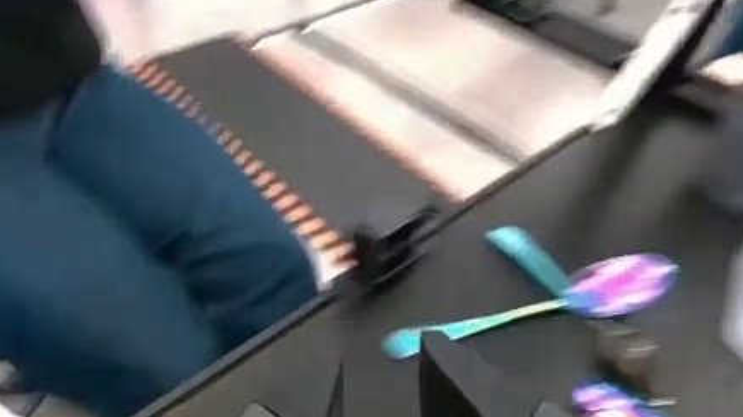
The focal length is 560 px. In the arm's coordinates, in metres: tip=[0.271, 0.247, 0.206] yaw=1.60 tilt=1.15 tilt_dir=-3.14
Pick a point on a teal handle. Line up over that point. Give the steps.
Teal handle: pixel (549, 301)
Spot straight below the gripper: below the picture
Offset right in the picture ≈ 0.162 m
Offset up in the picture ≈ 0.204 m
Picture right, in the arm's axes = (cos(yaw), sin(yaw)) = (cos(1.60), sin(1.60)) = (-0.029, 1.000)
Picture up, in the arm's axes = (-sin(yaw), cos(yaw)) = (-1.000, -0.029)
Move = offset right · picture right + offset up · picture up = 0.162 · (-0.029, 1.000) + 0.204 · (-1.000, -0.029) = (-0.209, 0.156) m
New position = tip + move = (0.271, 0.247) + (-0.209, 0.156) = (0.062, 0.403) m
Distance to move = √((-0.209)² + 0.156²) = 0.261 m
Lined up before the move (within 0.02 m)? 0.261 ≥ 0.02, so no
